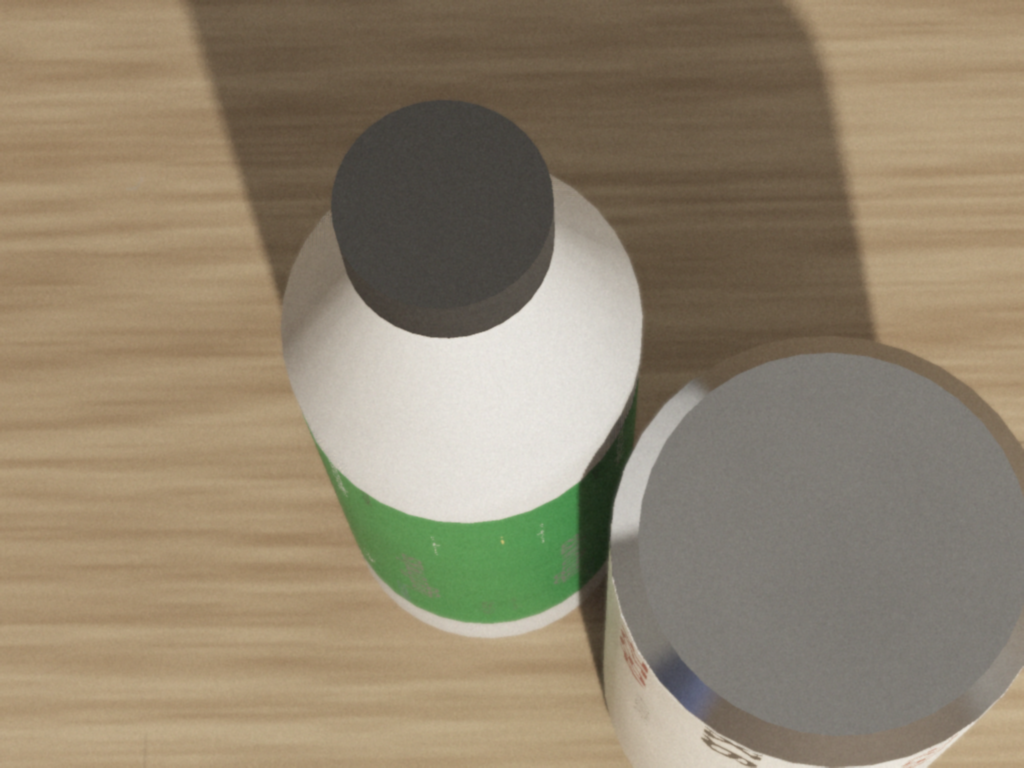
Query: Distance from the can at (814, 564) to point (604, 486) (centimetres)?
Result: Roughly 5.7 cm.
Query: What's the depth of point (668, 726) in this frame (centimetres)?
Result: I'd say 36.9 cm.
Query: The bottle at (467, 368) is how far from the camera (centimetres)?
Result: Roughly 33.2 cm.
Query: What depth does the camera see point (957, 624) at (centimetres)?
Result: The depth is 34.1 cm.
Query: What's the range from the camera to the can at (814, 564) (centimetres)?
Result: Depth: 34.4 cm.
